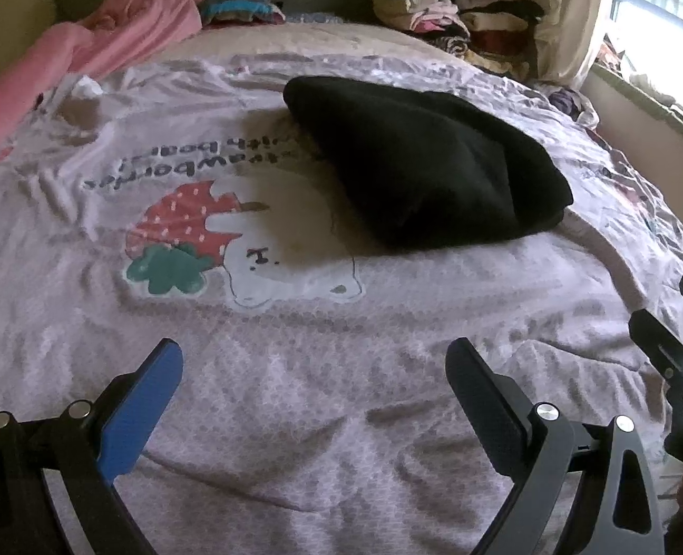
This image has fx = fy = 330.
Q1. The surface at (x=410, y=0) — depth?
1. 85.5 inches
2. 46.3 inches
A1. 2.

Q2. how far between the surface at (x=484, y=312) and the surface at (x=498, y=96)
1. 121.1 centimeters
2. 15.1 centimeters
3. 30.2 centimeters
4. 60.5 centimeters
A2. 4.

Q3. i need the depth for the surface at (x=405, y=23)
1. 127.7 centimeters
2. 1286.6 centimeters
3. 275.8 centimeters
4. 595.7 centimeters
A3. 1.

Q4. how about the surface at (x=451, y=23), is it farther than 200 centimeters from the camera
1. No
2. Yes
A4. 1.

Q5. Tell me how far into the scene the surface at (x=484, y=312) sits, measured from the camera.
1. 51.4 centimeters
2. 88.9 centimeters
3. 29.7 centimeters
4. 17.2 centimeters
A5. 4.

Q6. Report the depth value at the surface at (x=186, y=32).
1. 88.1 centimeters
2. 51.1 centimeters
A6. 1.

